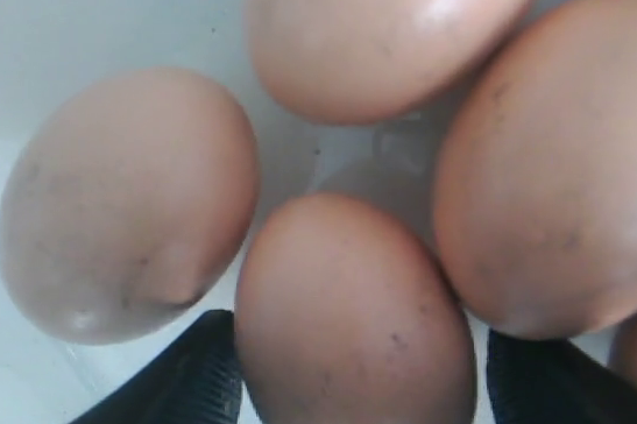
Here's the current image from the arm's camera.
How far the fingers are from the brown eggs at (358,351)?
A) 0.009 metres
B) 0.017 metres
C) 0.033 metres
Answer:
C
